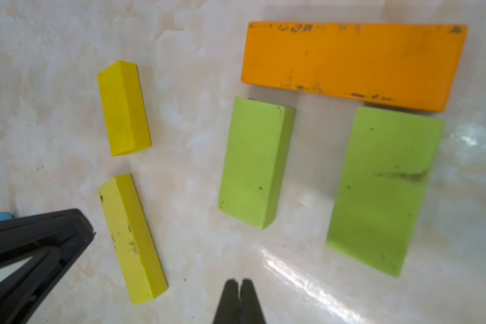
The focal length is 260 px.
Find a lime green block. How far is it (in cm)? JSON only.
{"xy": [395, 139], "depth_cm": 9.9}
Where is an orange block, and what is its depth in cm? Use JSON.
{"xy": [392, 64], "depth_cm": 9.8}
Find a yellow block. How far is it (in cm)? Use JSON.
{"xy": [140, 265], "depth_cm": 18.5}
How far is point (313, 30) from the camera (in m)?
0.112
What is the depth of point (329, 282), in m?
0.130
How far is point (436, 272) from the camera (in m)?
0.107
